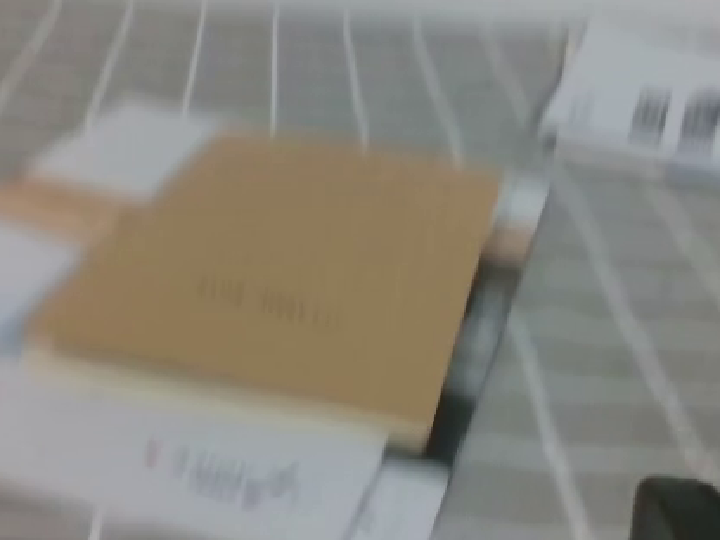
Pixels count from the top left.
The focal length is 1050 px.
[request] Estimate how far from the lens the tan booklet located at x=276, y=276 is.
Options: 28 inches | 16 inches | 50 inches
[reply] 16 inches
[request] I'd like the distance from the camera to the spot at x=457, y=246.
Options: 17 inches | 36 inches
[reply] 17 inches
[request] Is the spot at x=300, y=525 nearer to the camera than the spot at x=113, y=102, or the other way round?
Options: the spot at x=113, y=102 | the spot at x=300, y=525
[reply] the spot at x=300, y=525
